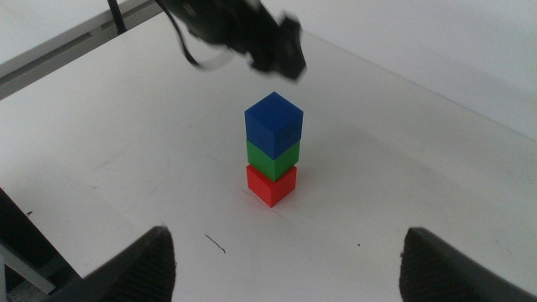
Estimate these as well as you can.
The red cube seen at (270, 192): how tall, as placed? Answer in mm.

49

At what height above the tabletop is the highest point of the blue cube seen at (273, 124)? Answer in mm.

152

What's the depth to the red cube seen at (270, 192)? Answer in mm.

508

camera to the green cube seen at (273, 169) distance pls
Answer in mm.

478

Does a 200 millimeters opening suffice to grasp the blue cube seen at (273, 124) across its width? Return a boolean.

True

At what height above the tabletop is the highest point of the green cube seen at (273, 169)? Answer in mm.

97

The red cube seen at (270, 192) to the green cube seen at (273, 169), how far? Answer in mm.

44

